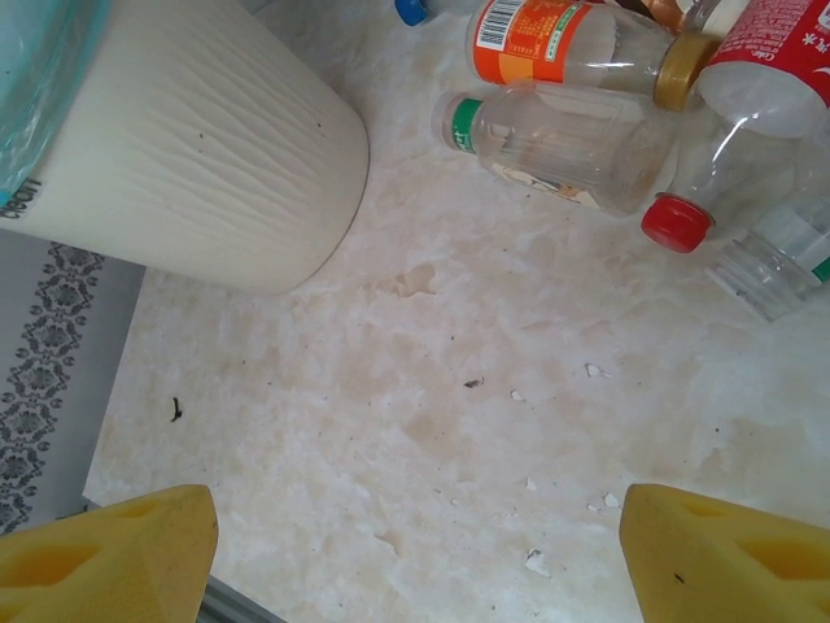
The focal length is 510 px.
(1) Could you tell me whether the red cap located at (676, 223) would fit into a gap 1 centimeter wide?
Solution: no
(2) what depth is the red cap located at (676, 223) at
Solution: Approximately 25.0 centimeters.
